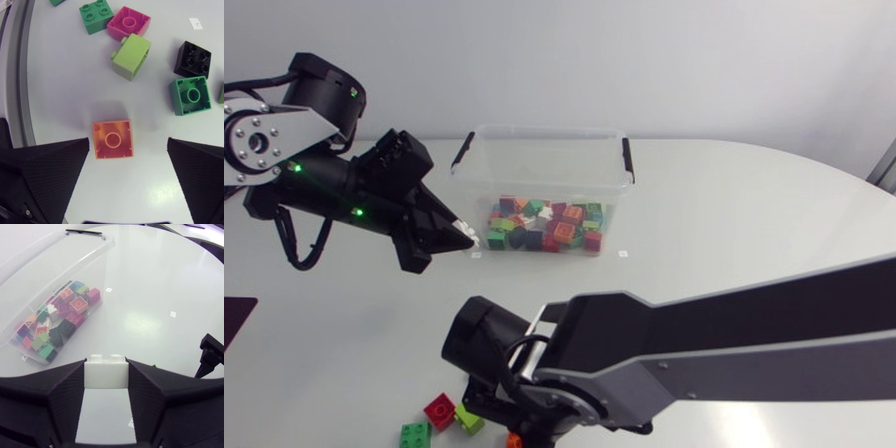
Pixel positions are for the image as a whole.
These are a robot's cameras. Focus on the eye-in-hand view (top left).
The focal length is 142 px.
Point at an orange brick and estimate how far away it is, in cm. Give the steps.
Location: (113, 139)
Opposite edges: (111, 120), (114, 157)
Span in the image = √((114 − 111)² + (157 − 120)²) = 37 px
Real span ≈ 3.1 cm
Distance = focal length × real span ÷ span in the image = 142 × 3.1 ÷ 37 = 11.9 cm
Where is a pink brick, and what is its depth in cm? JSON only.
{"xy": [128, 22], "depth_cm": 12.4}
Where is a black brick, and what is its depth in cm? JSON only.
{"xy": [193, 59], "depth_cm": 11.8}
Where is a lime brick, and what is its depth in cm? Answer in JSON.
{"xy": [131, 56], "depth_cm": 10.8}
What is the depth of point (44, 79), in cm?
13.6
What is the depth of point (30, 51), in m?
0.138
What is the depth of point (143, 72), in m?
0.139
